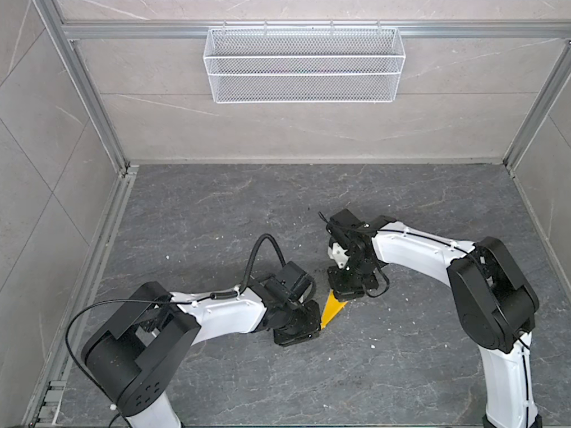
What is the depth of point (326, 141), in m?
1.21
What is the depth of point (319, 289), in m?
0.96
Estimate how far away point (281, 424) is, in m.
0.79
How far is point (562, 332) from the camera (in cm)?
90.4
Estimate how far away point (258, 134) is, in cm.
119.5
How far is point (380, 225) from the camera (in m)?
0.74
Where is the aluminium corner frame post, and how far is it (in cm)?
(127, 172), 124.9 cm
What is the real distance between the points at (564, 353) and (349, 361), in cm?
46.3
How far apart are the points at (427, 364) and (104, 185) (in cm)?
99.5
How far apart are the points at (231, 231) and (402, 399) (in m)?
0.56
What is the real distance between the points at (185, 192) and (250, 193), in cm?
18.6
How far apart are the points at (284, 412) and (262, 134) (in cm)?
72.7
